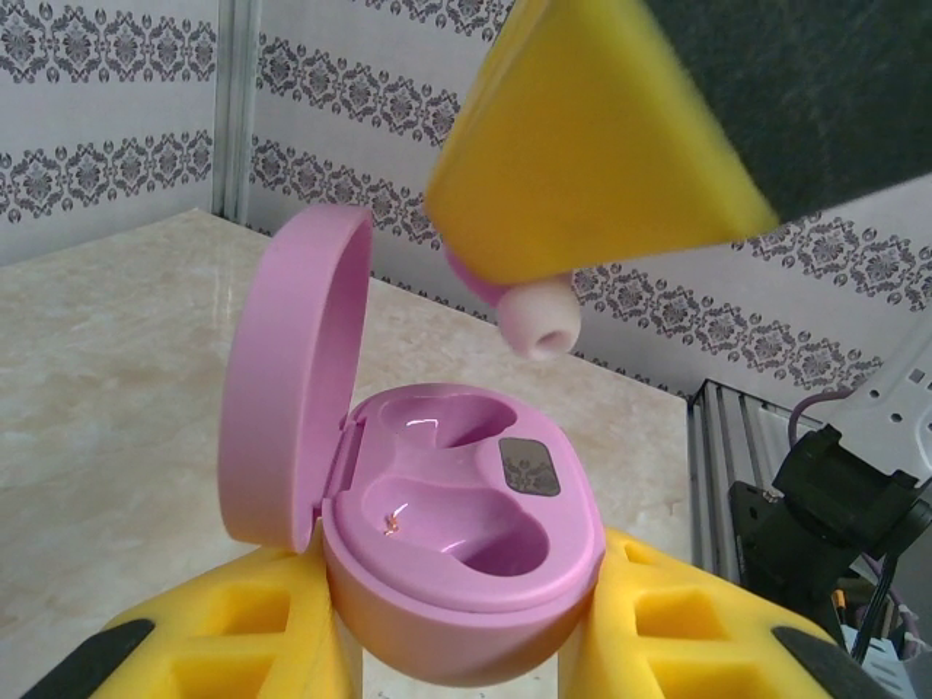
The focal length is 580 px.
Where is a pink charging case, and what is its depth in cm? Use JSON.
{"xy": [452, 501], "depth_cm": 8.6}
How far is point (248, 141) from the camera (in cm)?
81.7
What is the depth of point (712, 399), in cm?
70.3
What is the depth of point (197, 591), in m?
0.072
